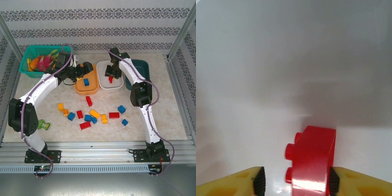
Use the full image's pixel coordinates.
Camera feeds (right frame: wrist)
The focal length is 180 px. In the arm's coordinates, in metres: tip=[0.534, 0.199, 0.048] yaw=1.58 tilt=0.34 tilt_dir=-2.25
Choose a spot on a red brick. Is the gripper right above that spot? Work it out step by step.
Red brick: pixel (312, 169)
Spot straight below the gripper: (297, 175)
Offset right in the image ≈ 0.008 m
Offset up in the image ≈ 0.006 m
Image right, in the arm's axes = (cos(yaw), sin(yaw)) = (cos(1.58), sin(1.58)) = (-0.009, 1.000)
Image up, in the arm's axes = (-sin(yaw), cos(yaw)) = (-1.000, -0.009)
Move = offset right · image right + offset up · image up = 0.008 · (-0.009, 1.000) + 0.006 · (-1.000, -0.009) = (-0.006, 0.008) m
New position = tip + move = (0.534, 0.199) + (-0.006, 0.008) = (0.528, 0.207) m
Distance to move = √((-0.006)² + 0.008²) = 0.010 m
Lined up (within 0.02 m)? 0.010 < 0.02, so yes
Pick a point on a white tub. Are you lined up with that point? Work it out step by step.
White tub: pixel (243, 67)
Spot straight below the gripper: (297, 175)
Offset right in the image ≈ -0.044 m
Offset up in the image ≈ 0.055 m
Image right, in the arm's axes = (cos(yaw), sin(yaw)) = (cos(1.58), sin(1.58)) = (-0.009, 1.000)
Image up, in the arm's axes = (-sin(yaw), cos(yaw)) = (-1.000, -0.009)
Move = offset right · image right + offset up · image up = -0.044 · (-0.009, 1.000) + 0.055 · (-1.000, -0.009) = (-0.055, -0.044) m
New position = tip + move = (0.534, 0.199) + (-0.055, -0.044) = (0.479, 0.155) m
Distance to move = √((-0.055)² + (-0.044)²) = 0.070 m
Lined up (within 0.02 m)? 0.070 ≥ 0.02, so no
